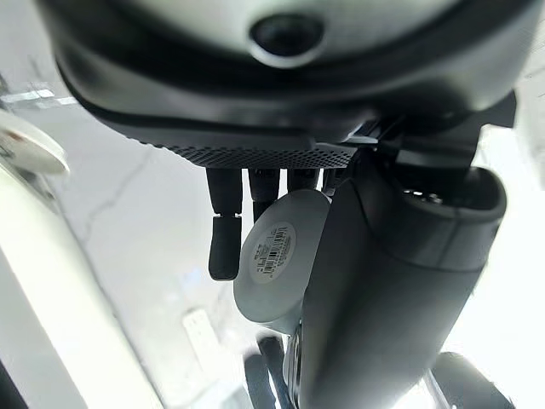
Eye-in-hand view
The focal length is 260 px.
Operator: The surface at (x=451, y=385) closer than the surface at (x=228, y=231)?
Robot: yes
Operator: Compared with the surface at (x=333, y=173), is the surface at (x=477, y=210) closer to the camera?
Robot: yes
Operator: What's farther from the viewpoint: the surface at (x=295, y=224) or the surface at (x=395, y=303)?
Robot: In terms of distance to the camera, between the surface at (x=295, y=224) and the surface at (x=395, y=303) the larger belongs to the surface at (x=295, y=224).
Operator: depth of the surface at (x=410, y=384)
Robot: The camera's distance to the surface at (x=410, y=384) comes out to 6.9cm.
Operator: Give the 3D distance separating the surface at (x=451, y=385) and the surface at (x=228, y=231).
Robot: Taking depth into account, the surface at (x=451, y=385) and the surface at (x=228, y=231) are 12.5cm apart.
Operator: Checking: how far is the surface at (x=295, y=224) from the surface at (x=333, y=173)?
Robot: From the surface at (x=295, y=224) to the surface at (x=333, y=173) it is 3.5cm.
